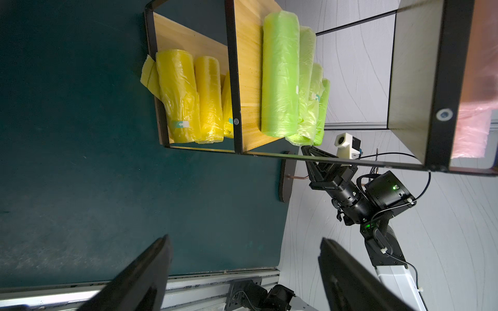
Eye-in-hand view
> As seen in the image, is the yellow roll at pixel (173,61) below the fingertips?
No.
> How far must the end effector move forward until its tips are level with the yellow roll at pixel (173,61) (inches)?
About 8.3 in along the axis.
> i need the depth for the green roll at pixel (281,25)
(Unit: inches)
It's roughly 7.9 in from the lens.
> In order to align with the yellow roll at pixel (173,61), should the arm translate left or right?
For the yellow roll at pixel (173,61), it's left.
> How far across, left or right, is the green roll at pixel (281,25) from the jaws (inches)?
Looks like 1.6 in to the right.
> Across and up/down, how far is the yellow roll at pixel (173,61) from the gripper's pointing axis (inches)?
The gripper should go 4.0 in to the left and 3.2 in up.
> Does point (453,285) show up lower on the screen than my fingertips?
Yes.
